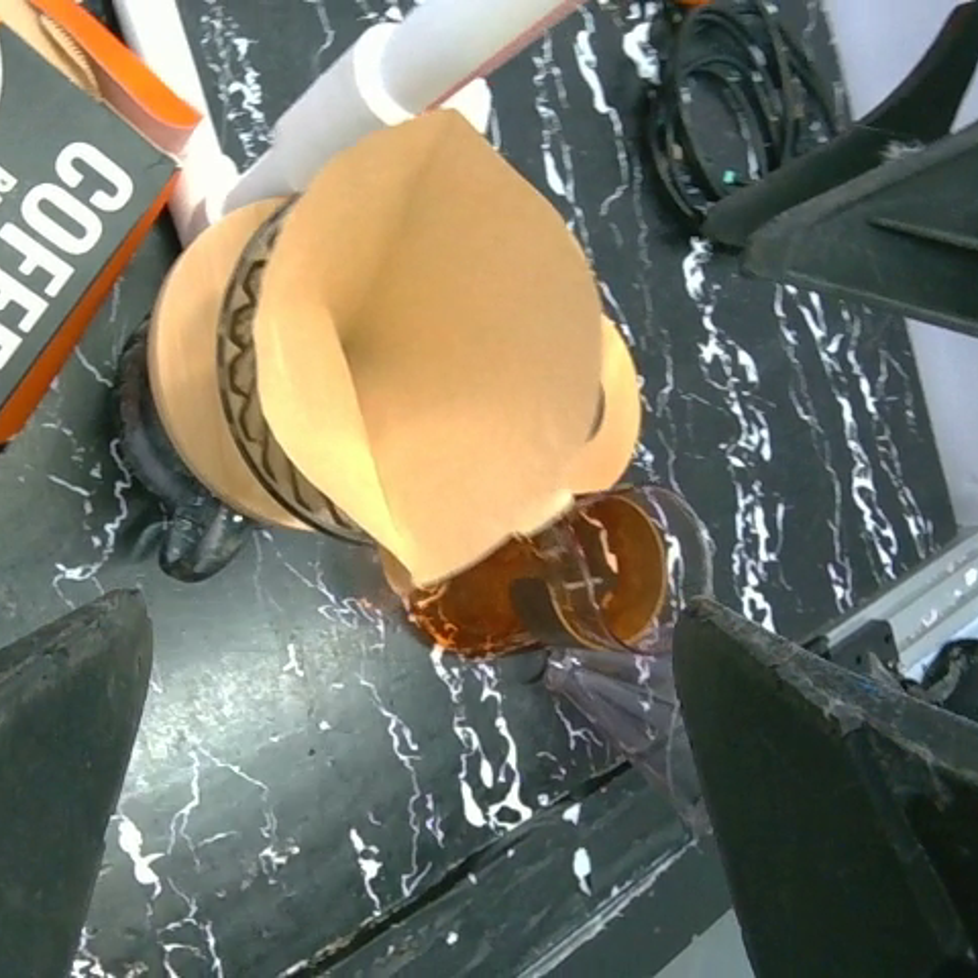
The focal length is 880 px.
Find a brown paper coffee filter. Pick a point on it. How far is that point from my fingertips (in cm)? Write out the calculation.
Where the fingertips would meet: pixel (408, 602), depth ≈ 14.9 cm
Brown paper coffee filter: pixel (428, 316), depth ≈ 28.1 cm
Forward = object depth − fingertip depth = 28.1 − 14.9 = 13.2 cm
Right of the fingertips ≈ 0.4 cm
Down from the fingertips ≈ -7.5 cm
Distance = √(forward² + right² + down²) = √(13.2² + 0.4² + (-7.5)²) = 15.2 cm
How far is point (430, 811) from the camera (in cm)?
44.4
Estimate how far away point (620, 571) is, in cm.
39.8
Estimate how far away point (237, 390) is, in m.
0.233
